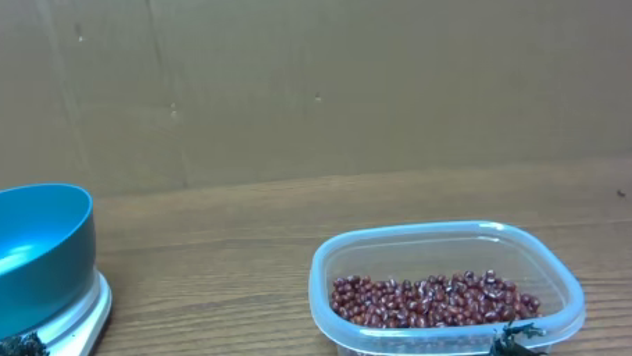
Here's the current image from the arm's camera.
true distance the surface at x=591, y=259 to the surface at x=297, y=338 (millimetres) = 273
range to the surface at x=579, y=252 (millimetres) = 435
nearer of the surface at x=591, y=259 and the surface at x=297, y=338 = surface at x=297, y=338
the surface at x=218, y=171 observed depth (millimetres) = 626
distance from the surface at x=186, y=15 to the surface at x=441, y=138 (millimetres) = 360
